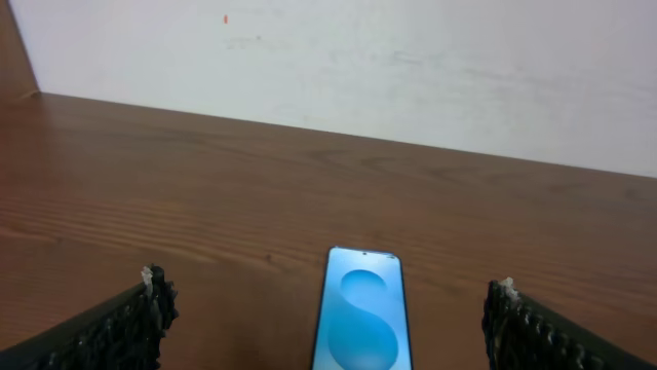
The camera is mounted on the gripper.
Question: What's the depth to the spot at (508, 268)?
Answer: Approx. 35.9 centimetres

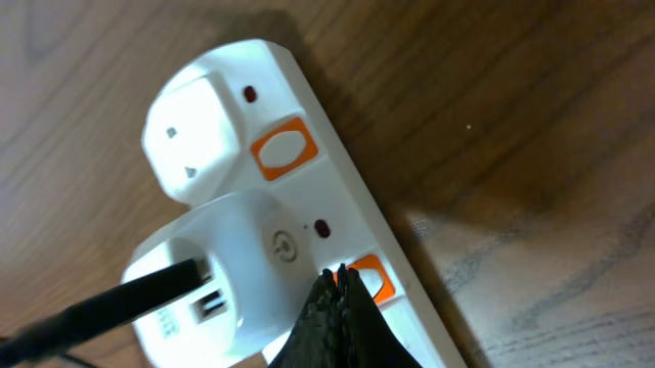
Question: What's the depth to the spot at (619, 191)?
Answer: Approx. 9.6 centimetres

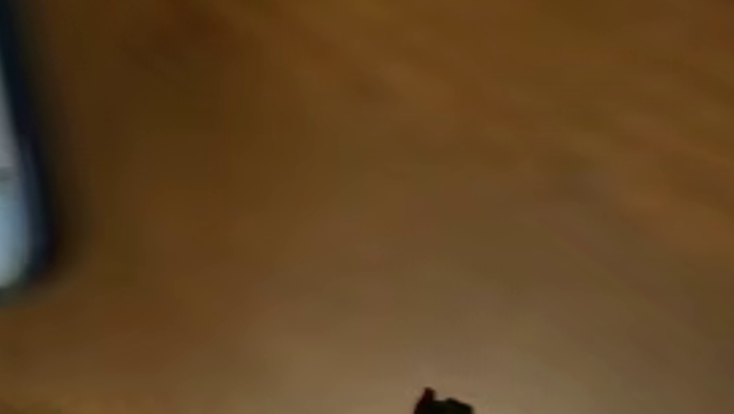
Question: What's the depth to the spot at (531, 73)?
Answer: Approx. 31.3 centimetres

